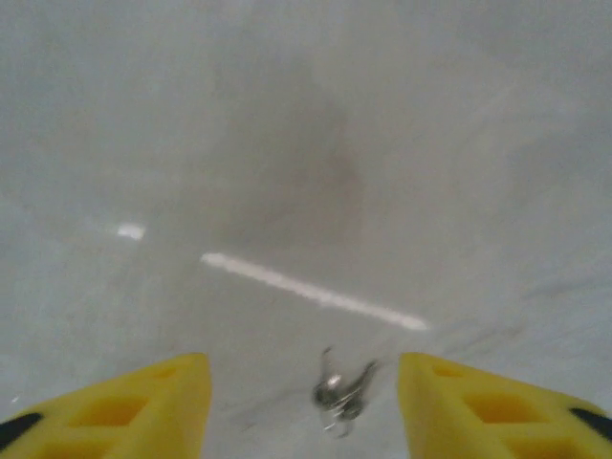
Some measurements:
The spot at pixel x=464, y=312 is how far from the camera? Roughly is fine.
about 6 inches
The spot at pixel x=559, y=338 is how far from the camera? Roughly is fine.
about 6 inches
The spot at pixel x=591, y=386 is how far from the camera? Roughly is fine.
about 7 inches
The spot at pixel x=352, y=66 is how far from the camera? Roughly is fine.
about 5 inches
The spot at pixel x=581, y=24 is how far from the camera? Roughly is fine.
about 5 inches
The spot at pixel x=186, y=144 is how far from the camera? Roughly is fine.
about 5 inches
